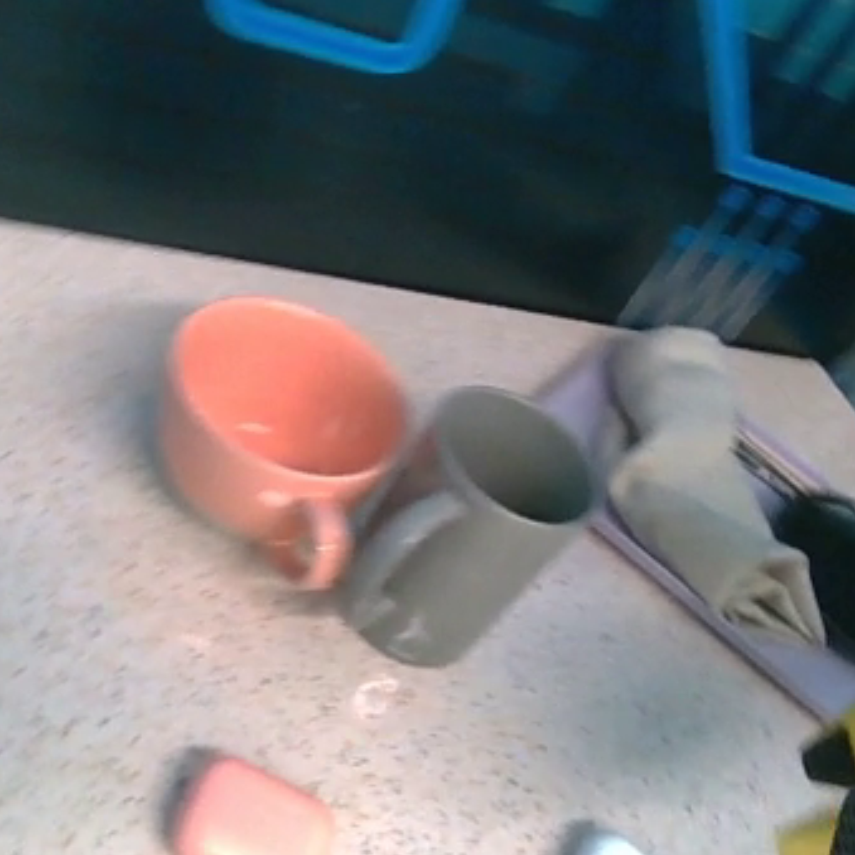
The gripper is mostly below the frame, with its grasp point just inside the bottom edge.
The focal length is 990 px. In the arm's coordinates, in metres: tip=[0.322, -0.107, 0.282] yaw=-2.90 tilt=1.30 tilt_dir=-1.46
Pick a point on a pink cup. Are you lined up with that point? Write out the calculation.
Pink cup: at (281, 402)
Spot straight below the gripper: below the picture
Offset right in the picture ≈ 0.058 m
Offset up in the picture ≈ 0.341 m
Picture right, in the arm's axes = (cos(yaw), sin(yaw)) = (cos(-2.90), sin(-2.90)) = (-0.971, -0.239)
Picture up, in the arm's axes = (-sin(yaw), cos(yaw)) = (0.239, -0.971)
Move = offset right * picture right + offset up * picture up = 0.058 * (-0.971, -0.239) + 0.341 * (0.239, -0.971) = (0.025, -0.345) m
Target = tip + move = (0.322, -0.107) + (0.025, -0.345) = (0.347, -0.452) m
Length of the move = sqrt(0.025^2 + (-0.345)^2) = 0.346 m
Lined up (within 0.02 m)? 0.346 >= 0.02, so no
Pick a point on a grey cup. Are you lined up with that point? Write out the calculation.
Grey cup: at (465, 490)
Spot straight below the gripper: below the picture
Offset right in the picture ≈ 0.115 m
Offset up in the picture ≈ 0.234 m
Picture right, in the arm's axes = (cos(yaw), sin(yaw)) = (cos(-2.90), sin(-2.90)) = (-0.971, -0.239)
Picture up, in the arm's axes = (-sin(yaw), cos(yaw)) = (0.239, -0.971)
Move = offset right * picture right + offset up * picture up = 0.115 * (-0.971, -0.239) + 0.234 * (0.239, -0.971) = (-0.056, -0.255) m
Target = tip + move = (0.322, -0.107) + (-0.056, -0.255) = (0.266, -0.362) m
Length of the move = sqrt((-0.056)^2 + (-0.255)^2) = 0.261 m
Lined up (within 0.02 m)? 0.261 >= 0.02, so no
